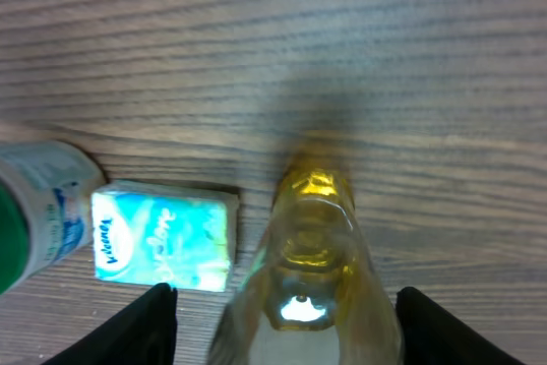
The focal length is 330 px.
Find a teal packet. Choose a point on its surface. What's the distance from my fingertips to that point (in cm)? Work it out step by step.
Where the fingertips would meet: at (295, 302), depth ≈ 9.5 cm
Teal packet: at (164, 227), depth ≈ 16.9 cm
Forward = object depth − fingertip depth = 16.9 − 9.5 = 7.4 cm
Right of the fingertips ≈ -6.8 cm
Down from the fingertips ≈ -1.1 cm
Straight-line distance = √(forward² + right² + down²) = √(7.4² + (-6.8)² + (-1.1)²) = 10.1 cm
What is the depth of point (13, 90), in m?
0.187
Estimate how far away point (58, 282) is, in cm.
21.3
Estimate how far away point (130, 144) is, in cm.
19.0
